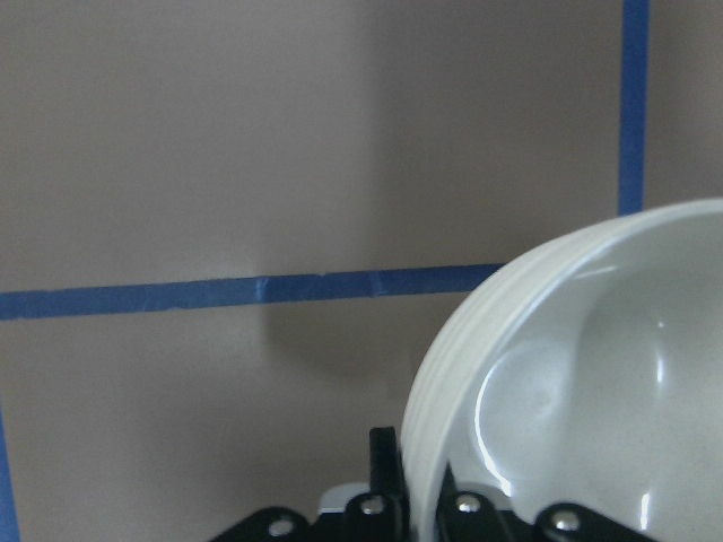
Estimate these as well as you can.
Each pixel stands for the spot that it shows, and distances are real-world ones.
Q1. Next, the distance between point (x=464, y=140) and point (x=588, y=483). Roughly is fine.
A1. Roughly 13 centimeters.

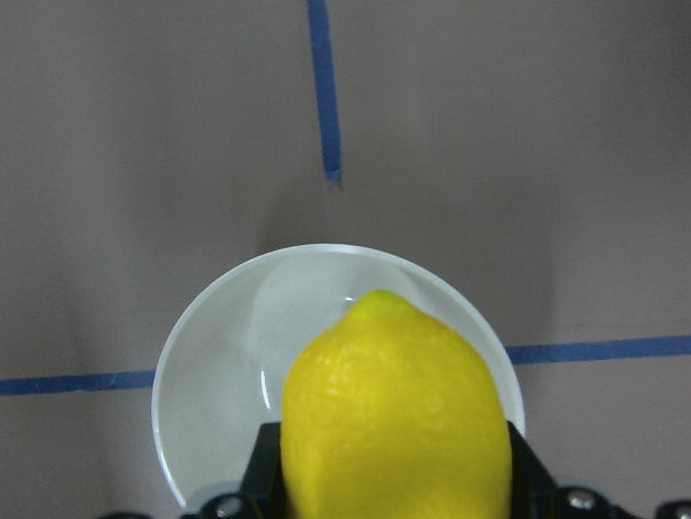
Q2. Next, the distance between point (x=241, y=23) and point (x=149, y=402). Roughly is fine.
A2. Roughly 21 centimeters.

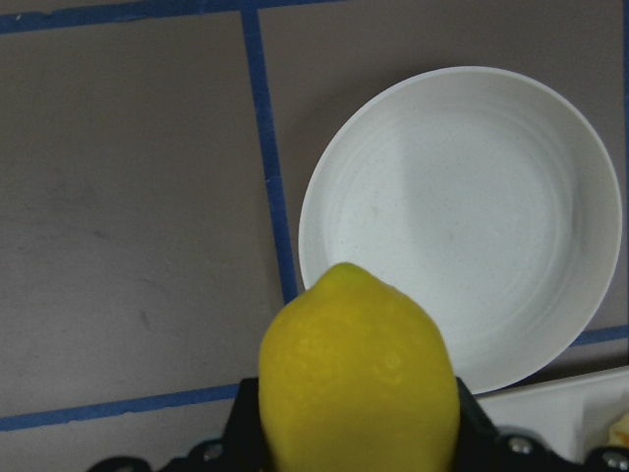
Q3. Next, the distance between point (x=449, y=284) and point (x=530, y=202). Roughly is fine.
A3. Roughly 7 centimeters.

